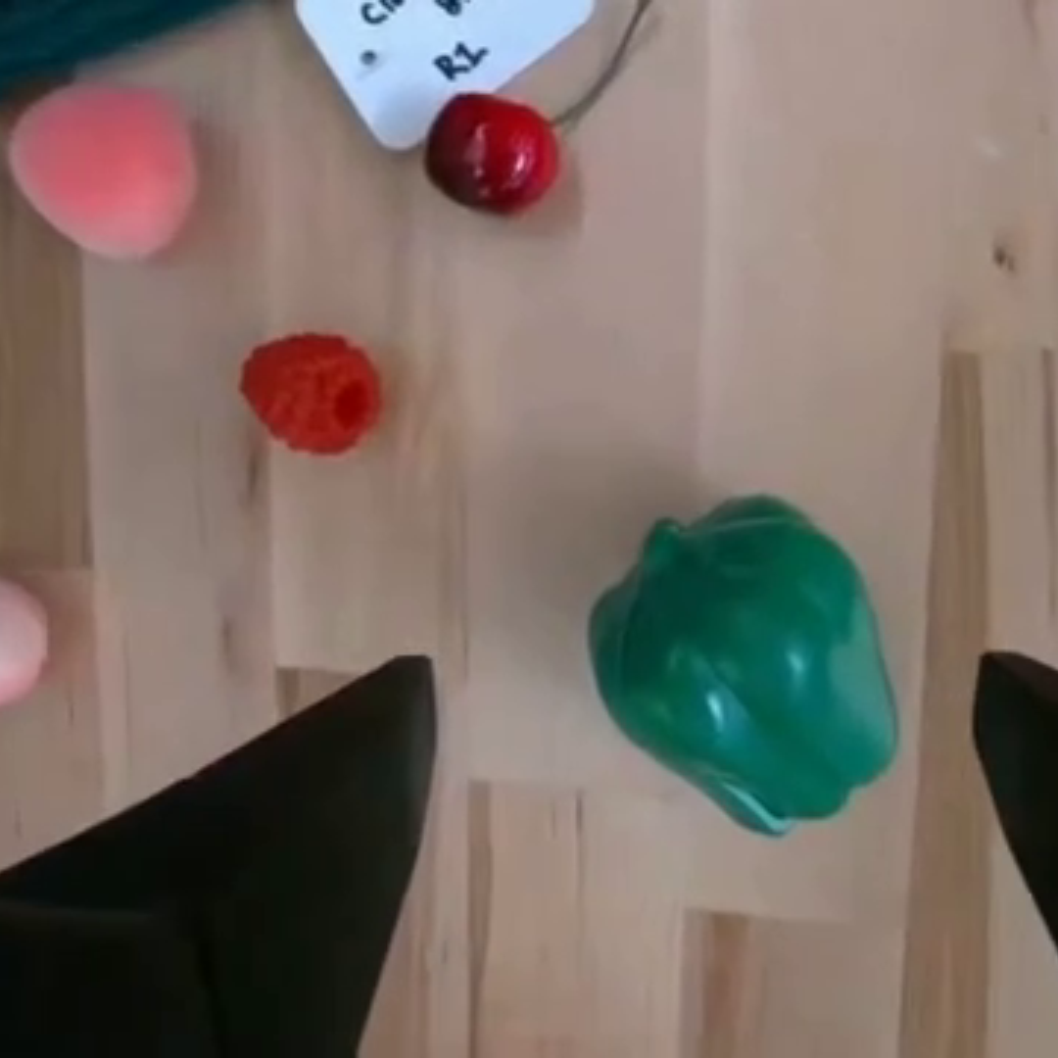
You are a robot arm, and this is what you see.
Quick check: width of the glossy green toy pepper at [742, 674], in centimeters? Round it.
~5 cm
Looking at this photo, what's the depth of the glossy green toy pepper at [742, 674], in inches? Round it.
~6 in
